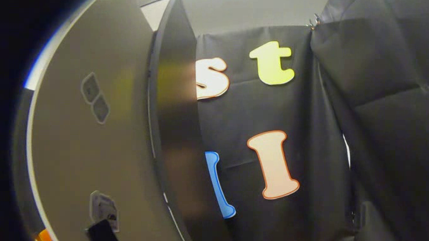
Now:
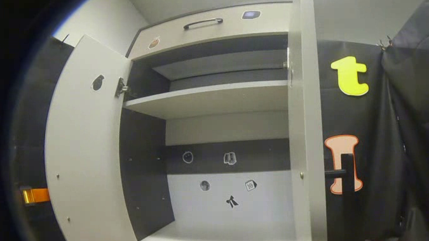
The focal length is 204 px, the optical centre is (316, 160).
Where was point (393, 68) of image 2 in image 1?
[321, 47]
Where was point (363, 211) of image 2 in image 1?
[307, 211]
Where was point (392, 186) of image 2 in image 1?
[335, 181]
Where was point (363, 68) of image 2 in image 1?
[288, 52]
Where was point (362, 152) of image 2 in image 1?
[293, 148]
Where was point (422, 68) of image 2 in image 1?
[348, 41]
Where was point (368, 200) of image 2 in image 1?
[312, 199]
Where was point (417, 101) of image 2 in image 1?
[347, 81]
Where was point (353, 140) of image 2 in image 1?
[281, 136]
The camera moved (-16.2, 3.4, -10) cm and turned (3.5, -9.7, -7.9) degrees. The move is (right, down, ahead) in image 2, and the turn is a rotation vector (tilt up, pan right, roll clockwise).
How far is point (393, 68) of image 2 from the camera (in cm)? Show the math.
Same point in image 1: (321, 47)
Lens distortion: too large to triangulate
Depth by eye ~ 88.0 cm
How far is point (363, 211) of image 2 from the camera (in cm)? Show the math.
Same point in image 1: (307, 211)
Lens distortion: too large to triangulate
Depth by eye ~ 97.3 cm
